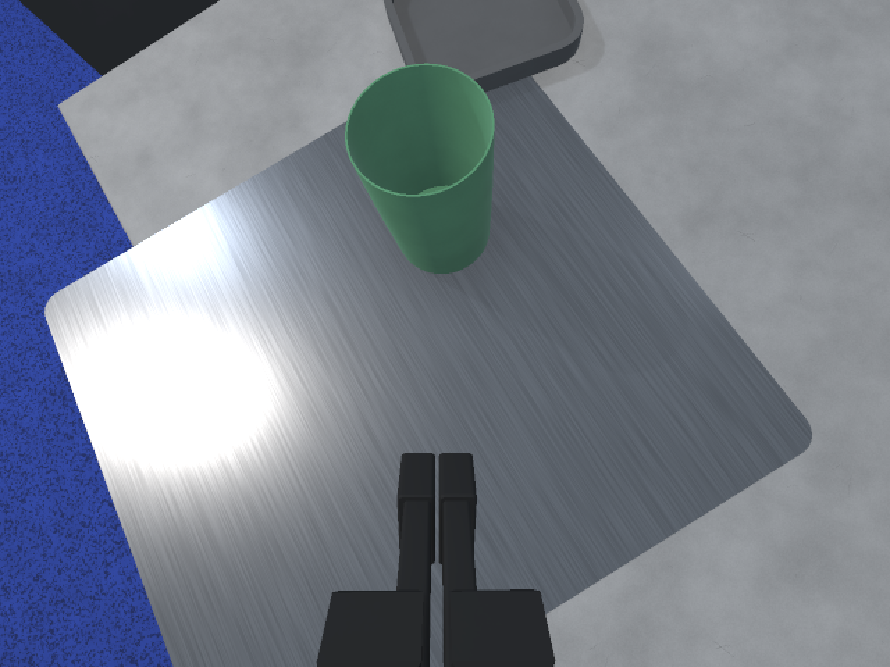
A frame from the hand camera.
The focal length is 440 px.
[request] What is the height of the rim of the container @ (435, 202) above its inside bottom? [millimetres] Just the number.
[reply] 101
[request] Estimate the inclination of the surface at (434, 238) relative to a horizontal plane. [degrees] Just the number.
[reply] 89
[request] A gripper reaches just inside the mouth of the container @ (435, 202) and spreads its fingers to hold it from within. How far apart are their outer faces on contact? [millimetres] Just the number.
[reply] 66
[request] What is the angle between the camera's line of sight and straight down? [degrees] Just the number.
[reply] 14
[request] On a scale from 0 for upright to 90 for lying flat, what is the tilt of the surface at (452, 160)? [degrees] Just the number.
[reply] 2
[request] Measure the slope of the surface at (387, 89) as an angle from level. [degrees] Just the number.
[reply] 90
